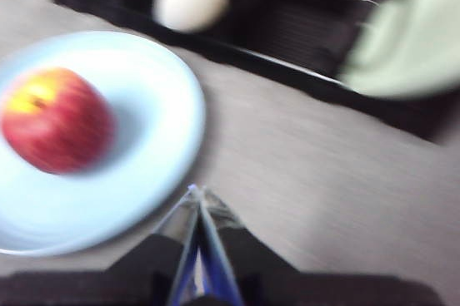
Question: Would someone be mistaken to describe the blue plate at [11, 207] as smaller than the apple?
(1) no
(2) yes
Answer: (2) yes

Question: Would the apple be right of centre in a horizontally flipped copy of this image?
(1) yes
(2) no
Answer: (1) yes

Question: Which one is the better candidate to be covered up by placing the other over it, the blue plate at [11, 207] or the apple?
(1) the apple
(2) the blue plate
Answer: (1) the apple

Question: Would nudging the camera rightward bring the apple closer to the middle of the view?
(1) yes
(2) no
Answer: (2) no

